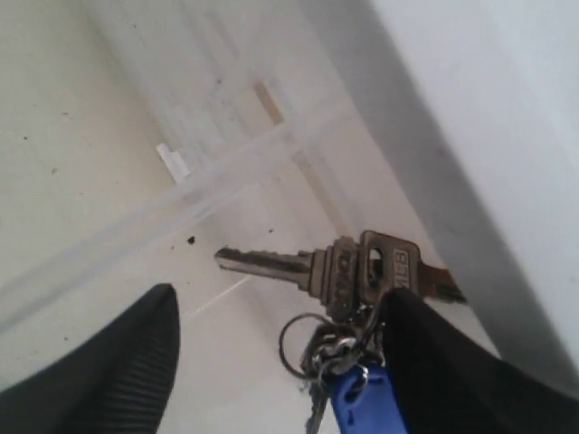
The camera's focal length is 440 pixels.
By my estimate, pixel (245, 193) is 292 mm from the camera.
The range from the camera to pixel (37, 23) is 262 mm.
Pixel (37, 23) and pixel (166, 386) are 242 mm apart.
Pixel (454, 407) appears at a camera distance of 77 mm.
The extra depth of pixel (123, 211) over pixel (166, 386) is 157 mm.
